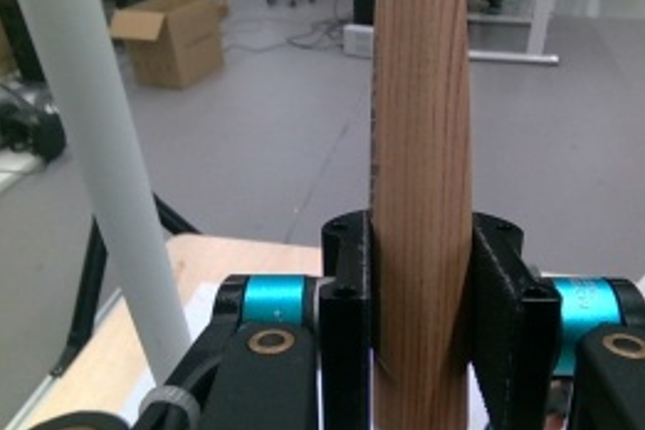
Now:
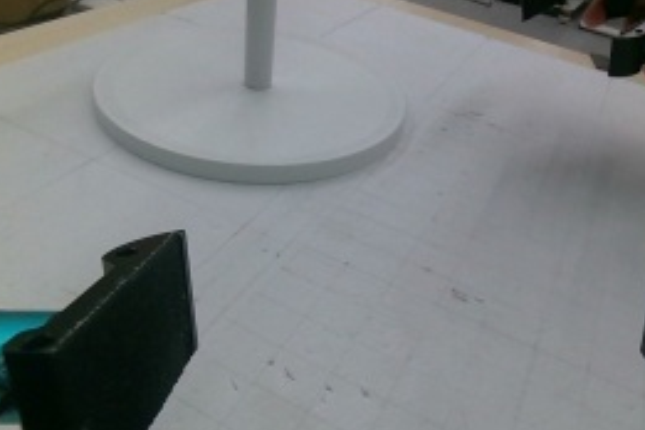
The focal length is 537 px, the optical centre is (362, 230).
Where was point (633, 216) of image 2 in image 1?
out of view
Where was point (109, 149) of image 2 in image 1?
out of view
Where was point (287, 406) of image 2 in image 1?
out of view
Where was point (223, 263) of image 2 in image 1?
out of view
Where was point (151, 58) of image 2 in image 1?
out of view
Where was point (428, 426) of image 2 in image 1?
out of view
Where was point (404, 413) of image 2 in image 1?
out of view
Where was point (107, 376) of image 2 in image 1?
on the gripper
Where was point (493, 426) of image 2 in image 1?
out of view
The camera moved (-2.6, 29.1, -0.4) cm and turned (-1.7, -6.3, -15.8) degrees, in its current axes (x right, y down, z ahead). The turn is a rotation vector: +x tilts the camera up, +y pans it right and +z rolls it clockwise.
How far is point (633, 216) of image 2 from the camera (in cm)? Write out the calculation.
Match in image 1: out of view, so can't triangulate
Depth ≈ 33.7 cm
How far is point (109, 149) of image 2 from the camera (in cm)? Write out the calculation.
Match in image 1: out of view, so can't triangulate
Depth ≈ 30.6 cm
